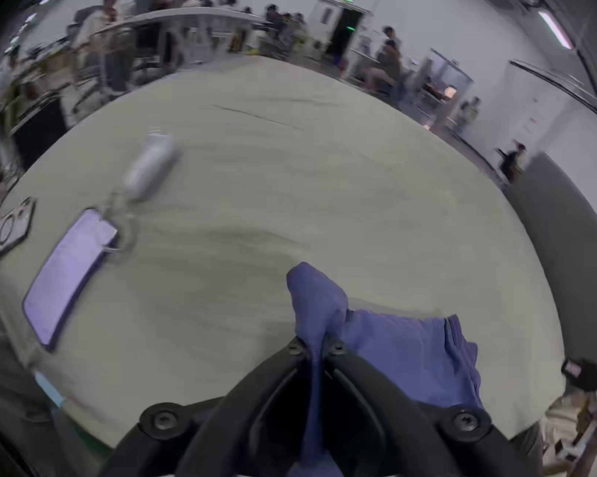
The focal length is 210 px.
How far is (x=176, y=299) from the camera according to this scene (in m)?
0.19

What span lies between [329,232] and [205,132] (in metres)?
0.29

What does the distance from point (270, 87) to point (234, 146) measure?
394 mm

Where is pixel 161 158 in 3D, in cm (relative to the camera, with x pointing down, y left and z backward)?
(-11.5, 19.8, -24.9)

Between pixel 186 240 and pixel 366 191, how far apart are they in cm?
29.9

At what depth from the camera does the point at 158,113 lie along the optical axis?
33.7cm

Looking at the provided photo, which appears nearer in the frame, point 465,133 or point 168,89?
point 168,89

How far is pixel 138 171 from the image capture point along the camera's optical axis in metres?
0.21

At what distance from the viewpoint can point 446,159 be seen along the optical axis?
731mm

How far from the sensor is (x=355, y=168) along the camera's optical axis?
0.39 metres

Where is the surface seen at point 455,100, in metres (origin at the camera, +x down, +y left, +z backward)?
(-4.536, -4.895, -4.469)

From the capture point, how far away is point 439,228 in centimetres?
37.3

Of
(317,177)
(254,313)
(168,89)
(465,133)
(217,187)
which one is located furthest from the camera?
(465,133)

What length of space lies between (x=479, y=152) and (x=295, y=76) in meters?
8.50

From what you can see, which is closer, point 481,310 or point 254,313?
point 254,313

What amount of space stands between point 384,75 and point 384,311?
4.21m

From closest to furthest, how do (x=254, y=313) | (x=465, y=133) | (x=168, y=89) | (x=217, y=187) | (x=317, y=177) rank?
(x=254, y=313), (x=217, y=187), (x=317, y=177), (x=168, y=89), (x=465, y=133)

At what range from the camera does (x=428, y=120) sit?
14.922ft

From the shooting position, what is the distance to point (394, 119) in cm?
78.6

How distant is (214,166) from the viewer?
0.29 meters

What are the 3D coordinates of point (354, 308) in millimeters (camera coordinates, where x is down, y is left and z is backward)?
(81, -64, -226)

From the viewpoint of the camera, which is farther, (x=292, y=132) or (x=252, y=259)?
(x=292, y=132)

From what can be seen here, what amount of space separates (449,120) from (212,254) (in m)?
7.64
